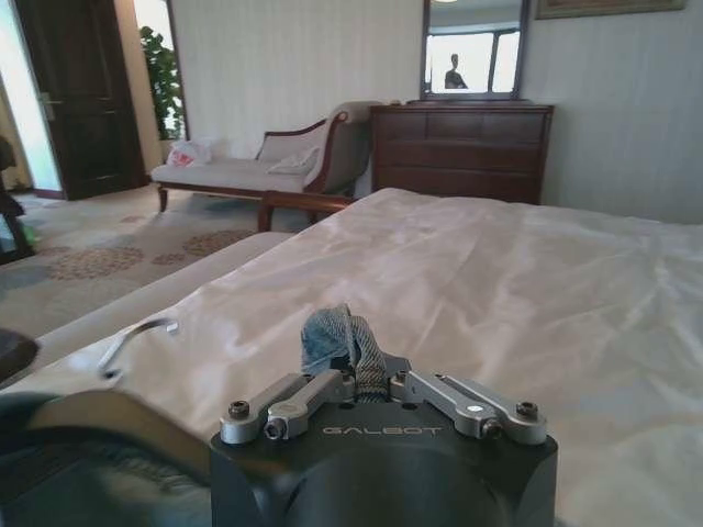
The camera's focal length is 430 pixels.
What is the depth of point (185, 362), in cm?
60.6
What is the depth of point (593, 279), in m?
0.864
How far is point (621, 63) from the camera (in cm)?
268.4
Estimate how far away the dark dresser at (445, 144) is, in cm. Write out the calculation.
Physical span ≈ 113.3 cm
Edges: (373, 138), (546, 154)
Span in pixels = √((546 - 373)² + (154 - 138)²) = 174 px
Depth = focal length × physical span / span in pixels = 430 × 113.3 / 174 = 280.0 cm
